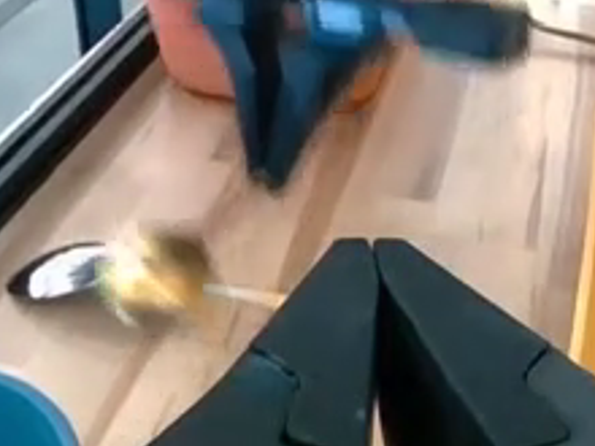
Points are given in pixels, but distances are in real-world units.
The spot at pixel (4, 93) and the spot at pixel (361, 125) sit about 1.947 m from each other.
The distance from the camera to the spot at pixel (63, 112) is 0.444 m.
Looking through the camera, the spot at pixel (523, 122) is about 0.459 m away.
Between the spot at pixel (179, 382) and the spot at pixel (331, 179), the one lying at greater depth is the spot at pixel (331, 179).
Between the spot at pixel (109, 377) and the spot at pixel (361, 125), the object deeper in the scene is the spot at pixel (361, 125).
The picture puts the spot at pixel (4, 93) at a depth of 2.219 m.
